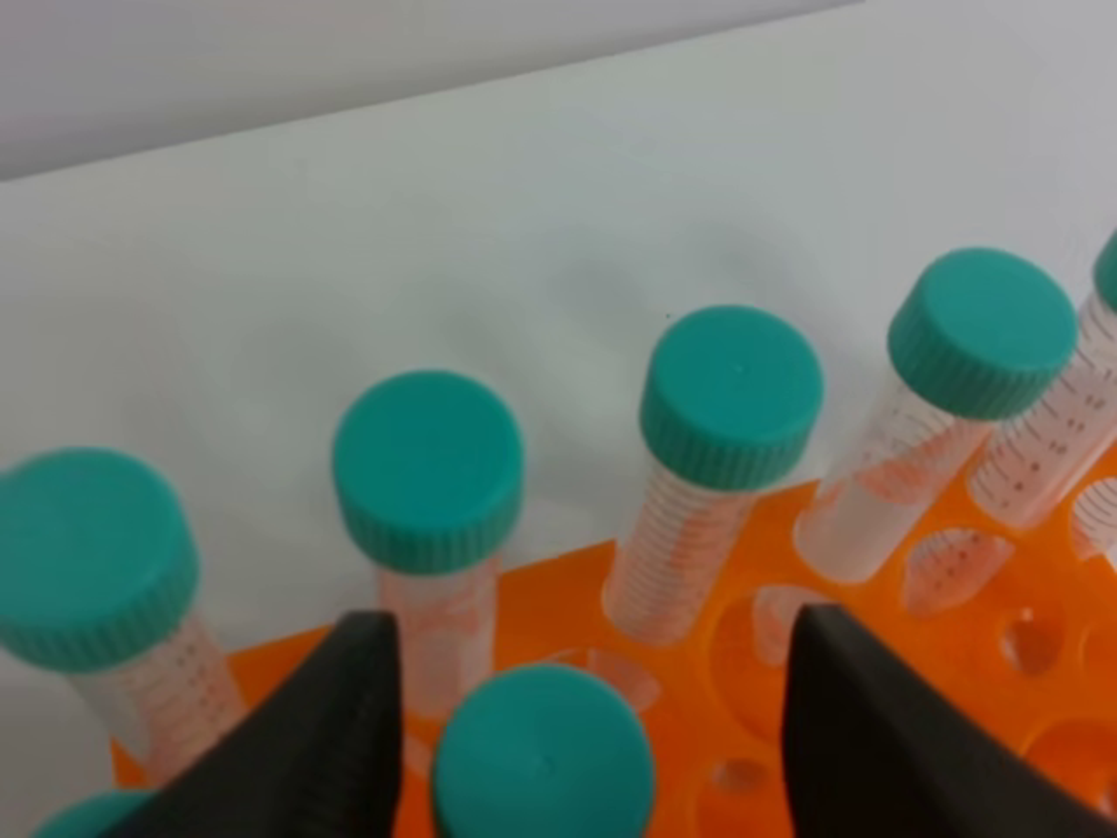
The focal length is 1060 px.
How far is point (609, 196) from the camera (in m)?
0.312
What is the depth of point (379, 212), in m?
0.300
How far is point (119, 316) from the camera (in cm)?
26.8
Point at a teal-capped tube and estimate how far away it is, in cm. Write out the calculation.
Pixel: (543, 760)
Endpoints: (437, 750), (651, 750)
Apparent size = 651 - 437 = 214 px
Physical size ≈ 1.9 cm
Depth = focal length · physical size / apparent size = 1060 · 1.9 / 214 = 9.4 cm
